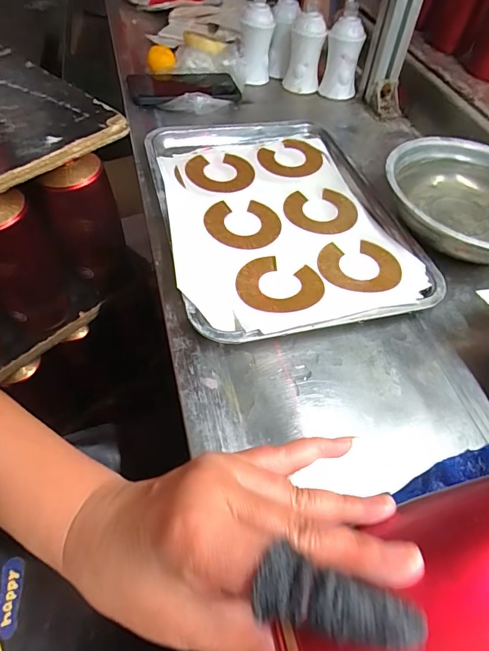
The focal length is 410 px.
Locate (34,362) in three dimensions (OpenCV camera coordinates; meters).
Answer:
(-0.280, 0.049, 0.549)

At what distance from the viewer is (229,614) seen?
0.17 m

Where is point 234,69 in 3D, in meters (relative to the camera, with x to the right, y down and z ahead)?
(-0.017, -0.425, 0.682)

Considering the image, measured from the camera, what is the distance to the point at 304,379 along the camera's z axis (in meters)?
0.35

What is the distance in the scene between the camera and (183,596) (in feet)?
0.56

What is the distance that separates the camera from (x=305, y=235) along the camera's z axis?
1.474ft

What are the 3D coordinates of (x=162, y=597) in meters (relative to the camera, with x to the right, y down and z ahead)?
(-0.034, 0.111, 0.168)

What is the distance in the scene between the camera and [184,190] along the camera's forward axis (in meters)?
0.47

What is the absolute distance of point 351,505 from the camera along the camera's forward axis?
0.20m

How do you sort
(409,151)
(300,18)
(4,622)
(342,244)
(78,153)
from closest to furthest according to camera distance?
(4,622), (78,153), (342,244), (409,151), (300,18)

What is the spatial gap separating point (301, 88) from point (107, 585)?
73.1 centimetres

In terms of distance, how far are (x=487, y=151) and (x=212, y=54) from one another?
45.4 centimetres

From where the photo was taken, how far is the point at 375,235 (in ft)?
1.50

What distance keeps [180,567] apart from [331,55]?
735 mm

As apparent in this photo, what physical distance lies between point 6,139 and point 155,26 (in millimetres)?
617

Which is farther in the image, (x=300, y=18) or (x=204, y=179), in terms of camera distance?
(x=300, y=18)

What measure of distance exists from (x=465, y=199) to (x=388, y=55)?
0.28m

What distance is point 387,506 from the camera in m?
0.20

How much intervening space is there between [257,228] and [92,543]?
13.79 inches

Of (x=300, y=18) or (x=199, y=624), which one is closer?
(x=199, y=624)

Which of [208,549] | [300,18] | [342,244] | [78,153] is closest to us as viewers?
[208,549]

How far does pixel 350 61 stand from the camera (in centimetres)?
64.7

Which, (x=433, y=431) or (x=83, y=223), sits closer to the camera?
(x=433, y=431)
